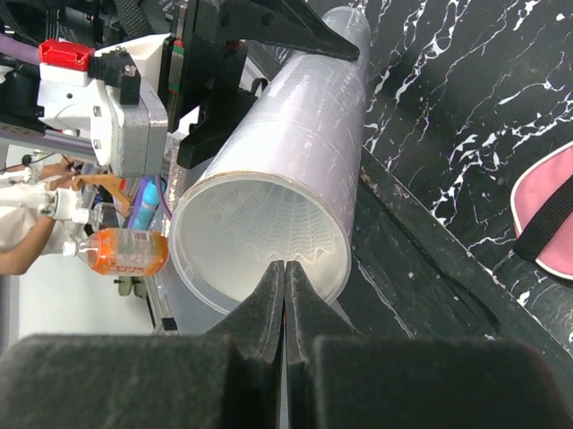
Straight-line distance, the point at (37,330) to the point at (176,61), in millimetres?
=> 2476 mm
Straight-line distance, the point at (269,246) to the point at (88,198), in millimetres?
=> 1035 mm
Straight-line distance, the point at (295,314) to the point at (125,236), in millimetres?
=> 799 mm
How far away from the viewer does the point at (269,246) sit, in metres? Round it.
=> 0.17 m
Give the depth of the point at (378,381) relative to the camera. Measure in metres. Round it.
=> 0.03 m
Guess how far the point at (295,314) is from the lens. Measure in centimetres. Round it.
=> 9 cm
